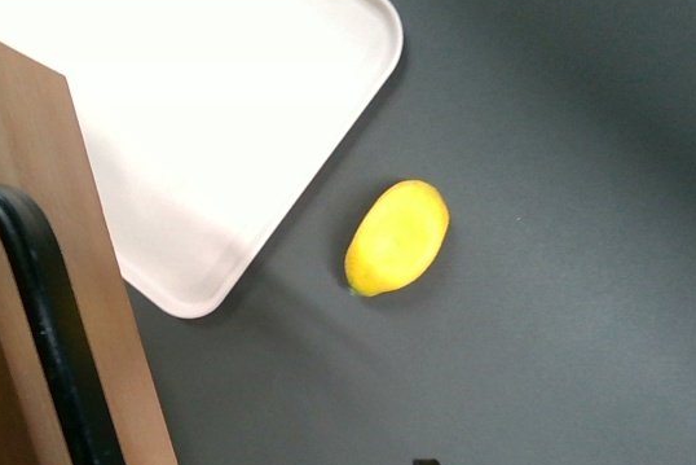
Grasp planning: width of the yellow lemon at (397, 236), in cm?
About 5 cm across.
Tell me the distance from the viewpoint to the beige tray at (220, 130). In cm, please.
Looks like 37 cm.
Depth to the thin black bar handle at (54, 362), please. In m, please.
It's roughly 0.11 m from the lens.
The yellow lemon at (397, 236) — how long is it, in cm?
9 cm end to end.
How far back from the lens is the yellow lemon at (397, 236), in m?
The camera is 0.33 m from the yellow lemon at (397, 236).
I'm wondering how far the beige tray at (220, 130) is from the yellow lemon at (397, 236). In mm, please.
Estimated: 155 mm.
